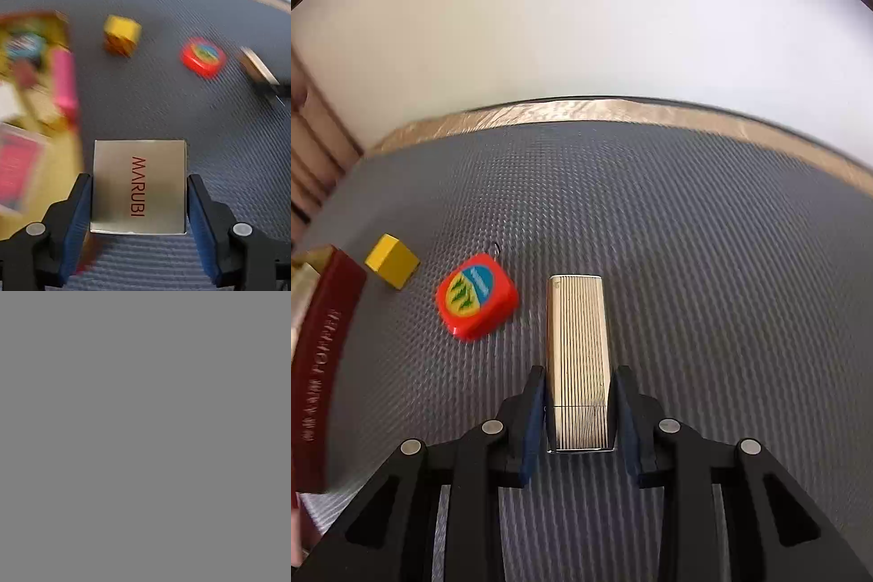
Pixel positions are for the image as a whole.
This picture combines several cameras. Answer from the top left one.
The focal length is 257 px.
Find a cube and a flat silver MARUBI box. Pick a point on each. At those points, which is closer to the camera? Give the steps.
Cube: at (122, 34), depth: about 27.2 cm
Flat silver MARUBI box: at (139, 187), depth: about 10.9 cm
Depths: 10.9 < 27.2
Answer: flat silver MARUBI box
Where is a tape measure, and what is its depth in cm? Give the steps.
Position in the image: (203, 57)
Opposite edges: (184, 45), (221, 69)
Span in the image = sqrt((221 - 184)^2 + (69 - 45)^2) = 44 px
Actual span: about 5.3 cm
Distance from the camera = focal length * actual span / span in the image = 257 * 5.3 / 44 = 31.0 cm
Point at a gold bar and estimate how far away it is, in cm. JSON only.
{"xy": [258, 70], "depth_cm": 28.5}
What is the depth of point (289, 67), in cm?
34.9
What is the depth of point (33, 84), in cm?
22.6
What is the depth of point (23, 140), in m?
0.20
